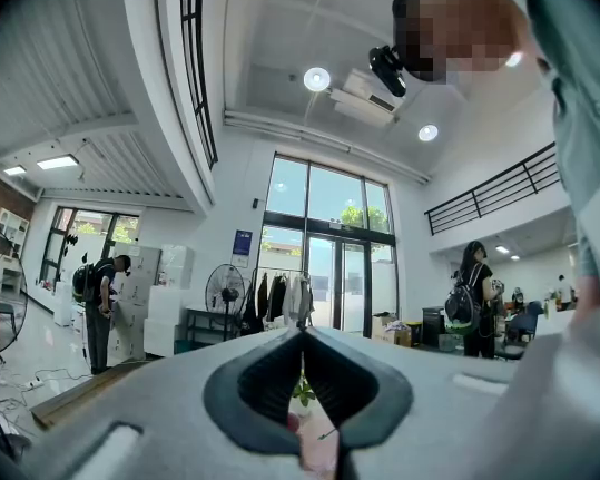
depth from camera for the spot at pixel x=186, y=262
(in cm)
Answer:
237.9 cm
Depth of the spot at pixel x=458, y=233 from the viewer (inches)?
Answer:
137.0 in
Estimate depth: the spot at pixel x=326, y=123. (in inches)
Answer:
169.7 in
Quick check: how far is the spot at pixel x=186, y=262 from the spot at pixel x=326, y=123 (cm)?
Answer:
495.6 cm
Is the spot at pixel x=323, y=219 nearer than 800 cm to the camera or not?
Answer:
yes
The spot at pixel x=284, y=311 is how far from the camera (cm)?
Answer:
253.5 cm
